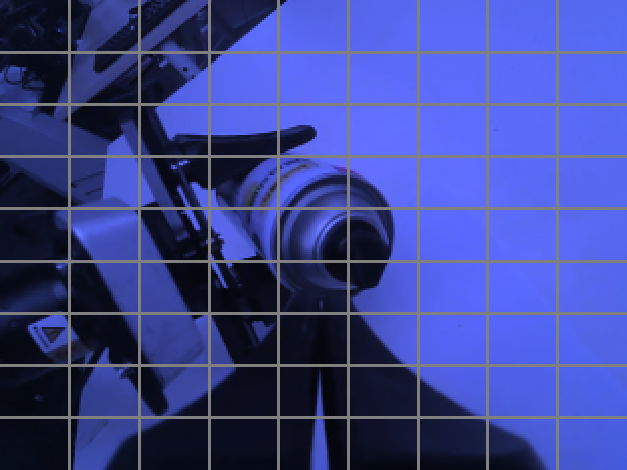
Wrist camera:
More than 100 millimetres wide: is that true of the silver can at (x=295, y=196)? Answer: No.
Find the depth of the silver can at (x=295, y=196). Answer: Maybe 206 millimetres.
